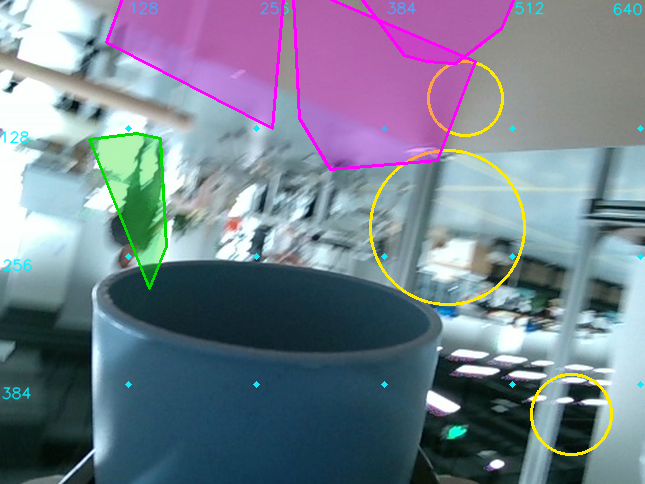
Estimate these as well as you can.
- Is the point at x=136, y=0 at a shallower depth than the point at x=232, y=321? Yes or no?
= no
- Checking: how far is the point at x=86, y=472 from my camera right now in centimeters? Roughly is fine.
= 12
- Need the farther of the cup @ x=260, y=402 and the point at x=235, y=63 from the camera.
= point at x=235, y=63
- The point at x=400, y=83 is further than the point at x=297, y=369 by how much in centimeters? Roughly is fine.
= 56
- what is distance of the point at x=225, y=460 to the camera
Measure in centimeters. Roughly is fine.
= 8
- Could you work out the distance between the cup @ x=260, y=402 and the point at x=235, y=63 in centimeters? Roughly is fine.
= 68
